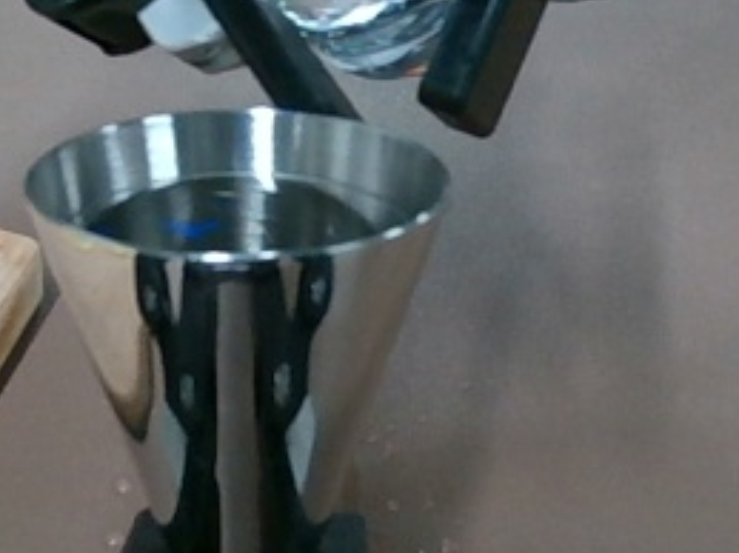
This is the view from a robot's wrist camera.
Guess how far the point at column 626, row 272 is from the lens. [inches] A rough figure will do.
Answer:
12 inches
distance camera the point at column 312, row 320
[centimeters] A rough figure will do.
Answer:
11 centimeters
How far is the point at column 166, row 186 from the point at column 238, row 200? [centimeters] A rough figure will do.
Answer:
1 centimeter
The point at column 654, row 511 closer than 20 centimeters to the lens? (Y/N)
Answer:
N
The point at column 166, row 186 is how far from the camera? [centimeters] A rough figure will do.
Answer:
13 centimeters
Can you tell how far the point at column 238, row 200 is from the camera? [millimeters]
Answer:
135 millimeters
